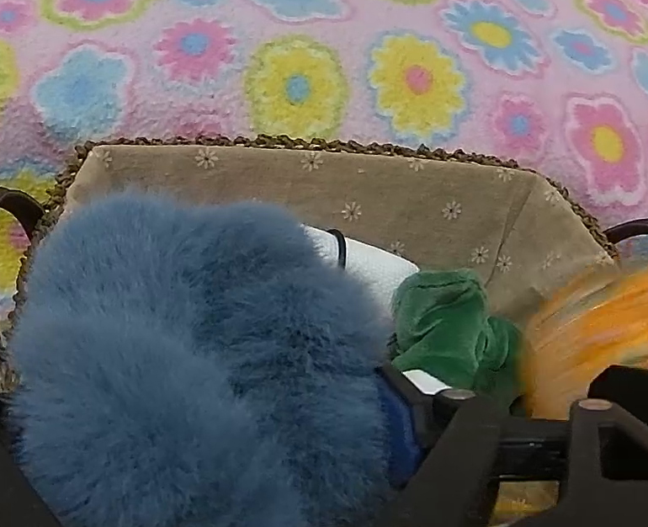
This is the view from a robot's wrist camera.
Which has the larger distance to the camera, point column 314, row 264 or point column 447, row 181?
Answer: point column 447, row 181
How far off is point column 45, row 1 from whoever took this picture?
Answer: 0.292 meters
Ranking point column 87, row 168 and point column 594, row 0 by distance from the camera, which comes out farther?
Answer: point column 594, row 0
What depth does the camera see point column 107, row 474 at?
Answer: 0.093 meters
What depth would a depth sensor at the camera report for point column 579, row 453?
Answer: 0.083 meters
